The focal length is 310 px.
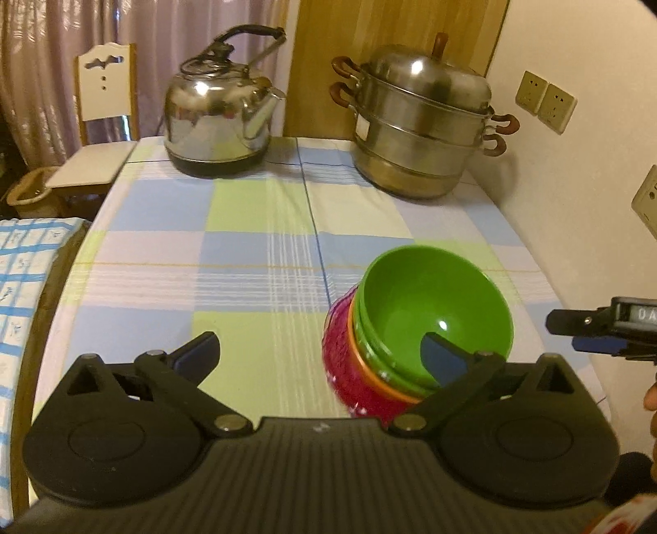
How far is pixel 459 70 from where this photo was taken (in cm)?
42.5

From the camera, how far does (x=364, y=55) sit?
0.570m

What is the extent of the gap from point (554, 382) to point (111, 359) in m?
0.392

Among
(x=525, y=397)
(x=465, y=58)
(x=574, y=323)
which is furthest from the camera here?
(x=465, y=58)

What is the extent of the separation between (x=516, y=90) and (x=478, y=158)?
22.3 cm

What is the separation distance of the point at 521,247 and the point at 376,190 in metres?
0.339

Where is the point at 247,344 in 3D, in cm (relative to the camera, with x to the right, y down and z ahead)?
(-8.4, 9.7, 34.1)

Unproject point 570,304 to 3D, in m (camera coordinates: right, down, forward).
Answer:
(0.481, 0.085, 0.440)

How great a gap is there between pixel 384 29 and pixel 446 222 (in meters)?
0.447

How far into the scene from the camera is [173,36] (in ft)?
3.382

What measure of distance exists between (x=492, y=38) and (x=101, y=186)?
1469 mm

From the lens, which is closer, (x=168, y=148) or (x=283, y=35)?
(x=283, y=35)

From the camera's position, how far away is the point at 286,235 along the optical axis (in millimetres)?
473

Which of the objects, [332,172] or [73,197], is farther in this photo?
[73,197]

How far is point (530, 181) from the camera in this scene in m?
0.541

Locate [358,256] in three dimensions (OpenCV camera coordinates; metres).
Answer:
(0.059, -0.005, 0.464)

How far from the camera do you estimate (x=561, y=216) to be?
0.463 m

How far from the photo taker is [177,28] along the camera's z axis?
1004 mm

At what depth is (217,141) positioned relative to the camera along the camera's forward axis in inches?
19.49

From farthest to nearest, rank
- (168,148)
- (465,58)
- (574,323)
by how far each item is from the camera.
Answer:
(465,58)
(168,148)
(574,323)

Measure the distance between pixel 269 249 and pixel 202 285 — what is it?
11.5cm

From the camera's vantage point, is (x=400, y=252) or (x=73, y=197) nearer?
(x=400, y=252)

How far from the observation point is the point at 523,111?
52.6 cm
